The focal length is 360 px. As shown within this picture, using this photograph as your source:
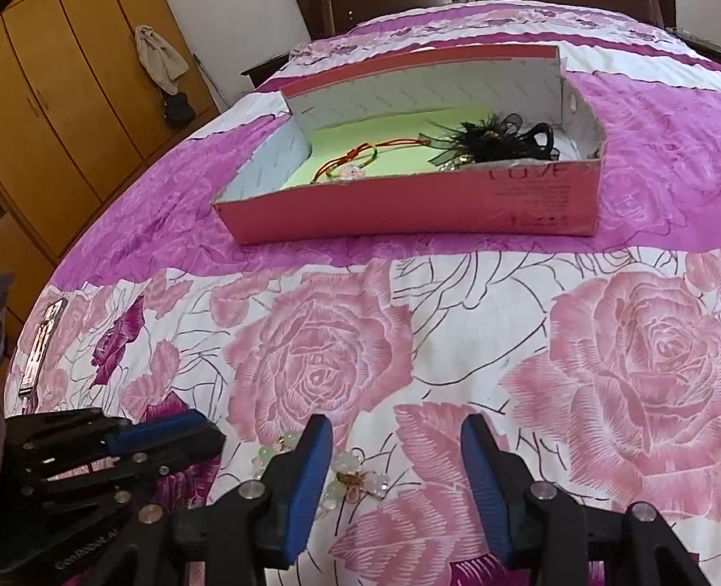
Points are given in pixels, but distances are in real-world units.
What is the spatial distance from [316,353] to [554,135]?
0.882 ft

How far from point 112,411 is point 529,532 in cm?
27.2

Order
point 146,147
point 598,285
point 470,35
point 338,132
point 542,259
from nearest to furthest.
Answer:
point 598,285, point 542,259, point 338,132, point 470,35, point 146,147

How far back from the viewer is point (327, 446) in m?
0.11

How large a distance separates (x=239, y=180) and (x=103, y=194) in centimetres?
186.5

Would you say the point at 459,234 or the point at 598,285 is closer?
the point at 598,285

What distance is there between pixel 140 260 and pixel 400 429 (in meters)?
0.35

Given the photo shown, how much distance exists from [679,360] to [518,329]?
0.08 metres

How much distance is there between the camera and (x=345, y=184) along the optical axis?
20.1 centimetres

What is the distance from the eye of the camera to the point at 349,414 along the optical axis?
0.16 m

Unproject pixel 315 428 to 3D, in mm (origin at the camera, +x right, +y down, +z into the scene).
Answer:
(-15, 42, 106)

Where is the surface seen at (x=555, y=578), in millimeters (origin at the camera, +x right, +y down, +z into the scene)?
(34, 50, 40)

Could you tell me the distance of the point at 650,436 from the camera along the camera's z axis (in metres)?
0.10

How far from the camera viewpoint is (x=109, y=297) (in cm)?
32.5

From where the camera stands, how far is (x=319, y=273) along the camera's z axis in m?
0.23

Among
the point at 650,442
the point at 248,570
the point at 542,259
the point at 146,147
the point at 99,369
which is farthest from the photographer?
the point at 146,147

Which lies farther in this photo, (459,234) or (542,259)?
(459,234)

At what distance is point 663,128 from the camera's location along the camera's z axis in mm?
220

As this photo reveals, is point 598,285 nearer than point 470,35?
Yes

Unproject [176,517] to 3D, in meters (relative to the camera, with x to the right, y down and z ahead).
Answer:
(-0.048, 0.054, 0.067)

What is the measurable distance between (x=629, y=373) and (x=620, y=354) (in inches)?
0.42

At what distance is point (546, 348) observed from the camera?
141 mm

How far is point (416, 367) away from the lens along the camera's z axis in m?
0.16
